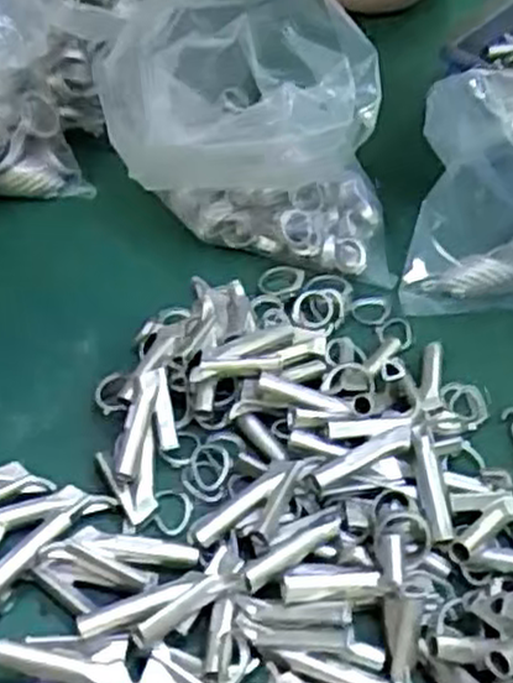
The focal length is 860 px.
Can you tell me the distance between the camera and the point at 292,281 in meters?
0.490

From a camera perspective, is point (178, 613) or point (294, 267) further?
point (294, 267)

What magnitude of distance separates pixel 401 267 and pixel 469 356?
0.212 feet

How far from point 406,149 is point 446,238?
147 millimetres

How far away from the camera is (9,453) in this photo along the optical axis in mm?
413

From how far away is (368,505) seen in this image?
398mm

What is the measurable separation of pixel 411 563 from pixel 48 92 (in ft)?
1.195

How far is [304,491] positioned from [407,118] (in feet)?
1.077

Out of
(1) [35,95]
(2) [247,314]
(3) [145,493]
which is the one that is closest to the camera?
(3) [145,493]

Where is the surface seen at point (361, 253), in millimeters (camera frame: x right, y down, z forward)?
(61, -51, 497)

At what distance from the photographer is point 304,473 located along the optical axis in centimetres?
39.4

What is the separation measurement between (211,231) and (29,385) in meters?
0.136

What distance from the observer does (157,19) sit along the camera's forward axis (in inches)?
19.51

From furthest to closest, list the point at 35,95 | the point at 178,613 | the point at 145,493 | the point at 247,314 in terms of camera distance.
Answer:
1. the point at 35,95
2. the point at 247,314
3. the point at 145,493
4. the point at 178,613

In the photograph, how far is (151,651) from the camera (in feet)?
1.124

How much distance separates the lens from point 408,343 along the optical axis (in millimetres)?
474

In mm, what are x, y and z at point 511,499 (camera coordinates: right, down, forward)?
(118, 73, 402)

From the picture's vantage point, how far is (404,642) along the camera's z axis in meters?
0.353

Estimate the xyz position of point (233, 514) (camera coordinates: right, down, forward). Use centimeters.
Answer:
(-1.0, 7.5, 38.7)

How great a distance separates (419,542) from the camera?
1.262 feet

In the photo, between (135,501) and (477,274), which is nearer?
(135,501)

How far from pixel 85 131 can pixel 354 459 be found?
11.97 inches

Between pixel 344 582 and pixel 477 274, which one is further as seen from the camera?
pixel 477 274
